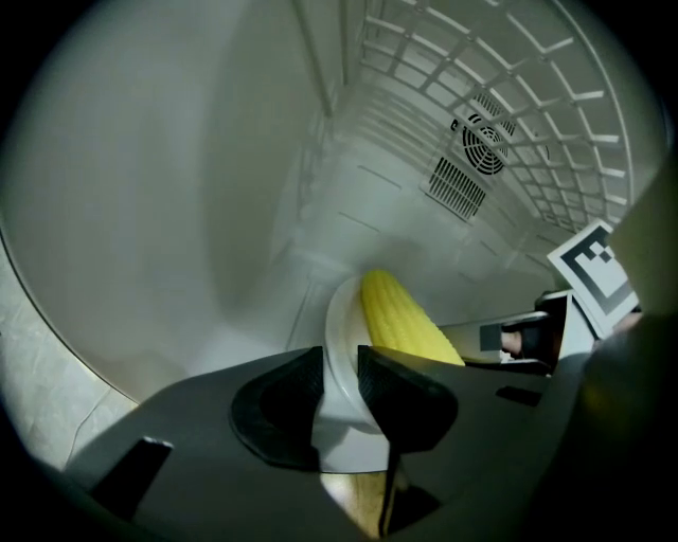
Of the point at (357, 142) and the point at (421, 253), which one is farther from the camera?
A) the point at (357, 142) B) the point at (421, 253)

B) the point at (421, 253)

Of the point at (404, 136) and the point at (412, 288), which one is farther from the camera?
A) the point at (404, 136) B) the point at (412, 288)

B) the point at (412, 288)

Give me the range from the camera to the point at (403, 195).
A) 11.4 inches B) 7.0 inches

B) 7.0 inches

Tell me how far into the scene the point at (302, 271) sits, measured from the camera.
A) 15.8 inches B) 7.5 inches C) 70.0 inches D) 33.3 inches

B) 7.5 inches

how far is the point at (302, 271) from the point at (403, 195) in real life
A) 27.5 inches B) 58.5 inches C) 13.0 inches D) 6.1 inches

D) 6.1 inches

